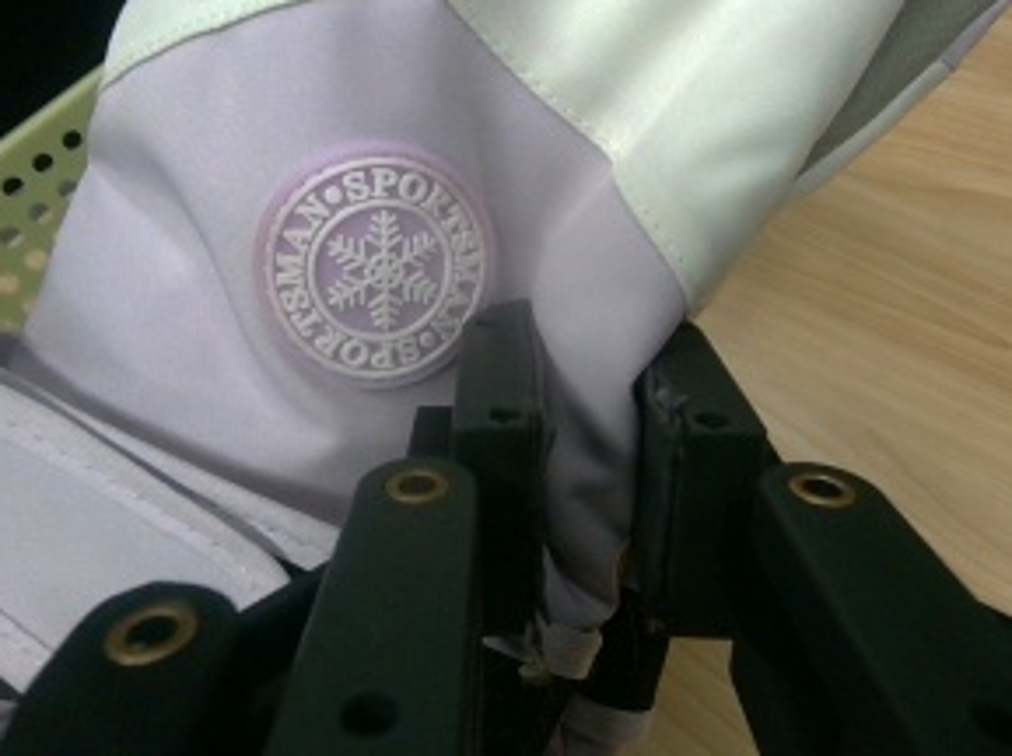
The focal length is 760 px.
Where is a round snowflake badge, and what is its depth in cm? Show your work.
Pixel: (376, 271)
Endpoints: (264, 269), (484, 269)
Size in pixels = 484 - 264 = 220 px
True size: about 2.6 cm
Depth = focal length * true size / size in pixels = 760 * 2.6 / 220 = 9.0 cm
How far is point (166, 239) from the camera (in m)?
0.090
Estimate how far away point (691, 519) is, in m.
0.076
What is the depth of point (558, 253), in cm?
9.1
